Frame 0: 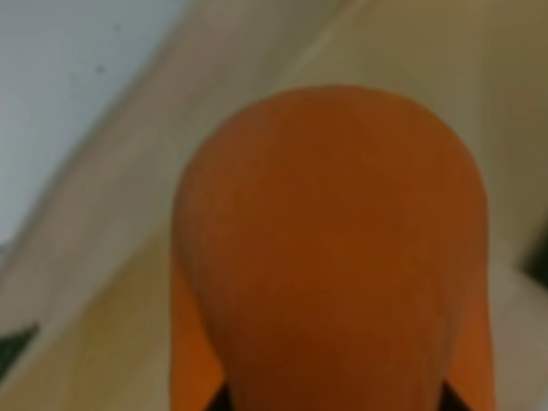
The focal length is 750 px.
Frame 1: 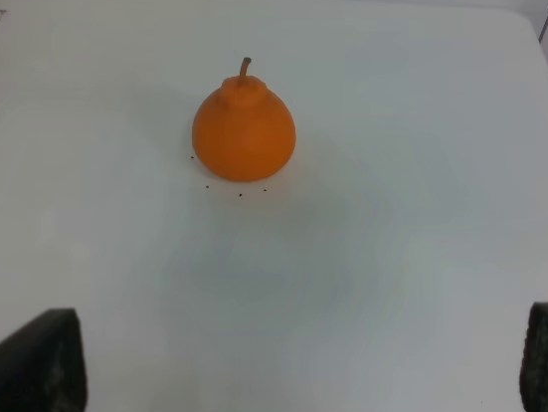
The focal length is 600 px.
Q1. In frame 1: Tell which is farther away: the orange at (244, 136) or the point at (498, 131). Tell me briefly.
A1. The farther one is the point at (498, 131).

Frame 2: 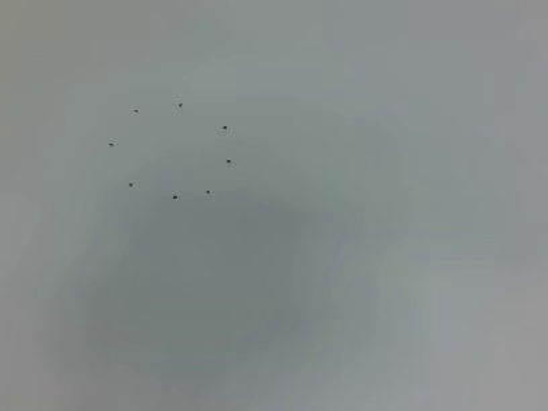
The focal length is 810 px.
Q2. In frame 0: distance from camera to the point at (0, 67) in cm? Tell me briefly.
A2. Its depth is about 34.6 centimeters.

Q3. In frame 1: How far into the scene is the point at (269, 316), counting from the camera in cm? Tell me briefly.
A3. Close to 40.5 centimeters.

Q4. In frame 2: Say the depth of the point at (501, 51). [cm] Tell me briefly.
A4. The point at (501, 51) sits about 58.7 centimeters away.

